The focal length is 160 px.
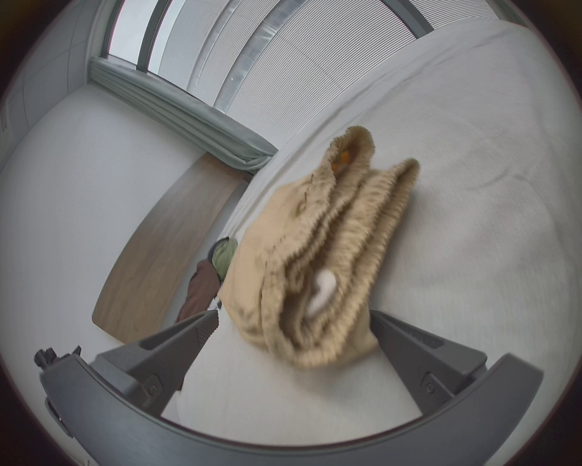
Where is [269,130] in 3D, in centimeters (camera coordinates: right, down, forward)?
(-16.3, -78.7, 107.3)

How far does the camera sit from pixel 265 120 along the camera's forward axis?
1.02m

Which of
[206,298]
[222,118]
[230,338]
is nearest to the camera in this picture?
[230,338]

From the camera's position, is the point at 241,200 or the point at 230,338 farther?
the point at 241,200

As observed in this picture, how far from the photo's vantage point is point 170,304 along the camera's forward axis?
2.264 ft

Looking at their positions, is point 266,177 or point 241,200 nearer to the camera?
point 266,177

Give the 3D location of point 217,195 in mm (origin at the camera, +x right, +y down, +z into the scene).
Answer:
(-535, -277, 1075)

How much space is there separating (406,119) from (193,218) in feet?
3.63

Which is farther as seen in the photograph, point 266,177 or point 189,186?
point 189,186

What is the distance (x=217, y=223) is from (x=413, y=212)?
3.586 ft

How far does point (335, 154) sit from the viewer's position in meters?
0.10

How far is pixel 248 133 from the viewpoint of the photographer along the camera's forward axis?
1.04 metres

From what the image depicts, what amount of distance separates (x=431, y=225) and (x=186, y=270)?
3.378 feet

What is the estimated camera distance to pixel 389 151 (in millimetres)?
142

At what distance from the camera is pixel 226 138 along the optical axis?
3.392 feet

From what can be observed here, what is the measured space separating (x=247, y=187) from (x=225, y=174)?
201mm

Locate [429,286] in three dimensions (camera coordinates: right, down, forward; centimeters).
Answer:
(7.5, 2.9, 6.5)

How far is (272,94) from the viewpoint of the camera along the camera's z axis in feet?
2.80

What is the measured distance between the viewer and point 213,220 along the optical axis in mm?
1001

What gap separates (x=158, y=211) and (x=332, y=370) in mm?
1142

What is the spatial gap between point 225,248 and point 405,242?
1.501 feet

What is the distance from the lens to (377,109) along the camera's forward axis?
0.702 feet

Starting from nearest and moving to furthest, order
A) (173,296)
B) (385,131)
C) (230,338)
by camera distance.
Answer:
(385,131) → (230,338) → (173,296)
